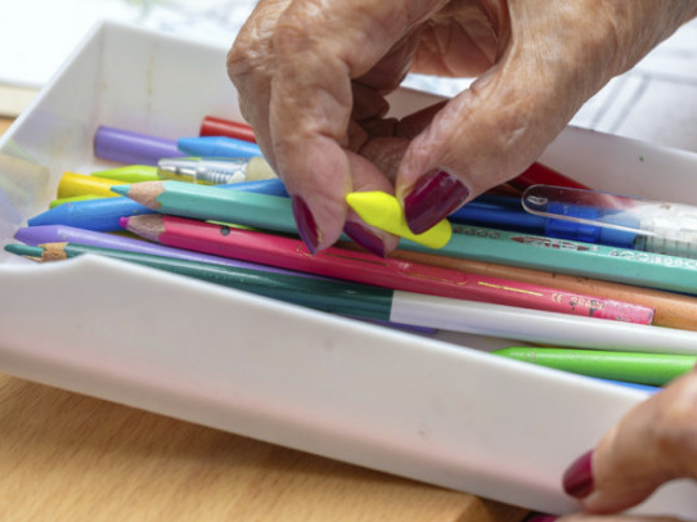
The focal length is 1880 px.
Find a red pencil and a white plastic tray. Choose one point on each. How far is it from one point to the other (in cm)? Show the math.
Red pencil: pixel (373, 269), depth ~ 45.4 cm
White plastic tray: pixel (302, 345), depth ~ 42.5 cm
Gap in the image plane ~ 2.0 cm
Depth gap = 45.4 - 42.5 = 2.9 cm
Total distance = sqrt(gap in the image plane**2 + depth gap**2) = sqrt(2.0**2 + 2.9**2) = 3.5 cm
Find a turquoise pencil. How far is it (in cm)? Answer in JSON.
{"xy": [490, 247], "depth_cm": 46.3}
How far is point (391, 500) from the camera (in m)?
0.44
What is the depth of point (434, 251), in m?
0.46
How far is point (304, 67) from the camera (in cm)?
44.8
